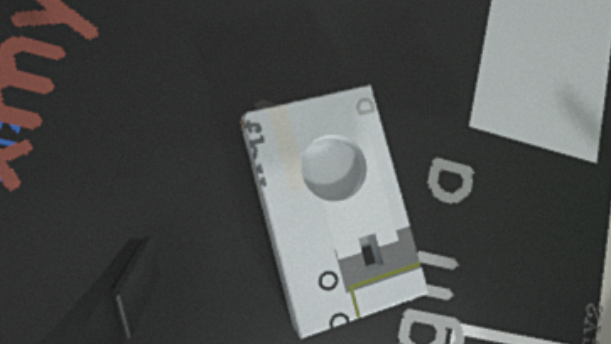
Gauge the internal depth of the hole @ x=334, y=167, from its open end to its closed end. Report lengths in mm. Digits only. 8
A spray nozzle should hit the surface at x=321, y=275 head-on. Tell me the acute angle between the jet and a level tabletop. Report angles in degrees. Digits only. 90
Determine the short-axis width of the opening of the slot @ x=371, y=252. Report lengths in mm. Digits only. 6
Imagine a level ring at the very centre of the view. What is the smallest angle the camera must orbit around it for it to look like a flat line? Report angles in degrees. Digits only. 80
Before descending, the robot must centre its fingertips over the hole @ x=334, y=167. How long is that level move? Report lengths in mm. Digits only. 23
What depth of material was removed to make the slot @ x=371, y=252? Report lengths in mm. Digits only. 9
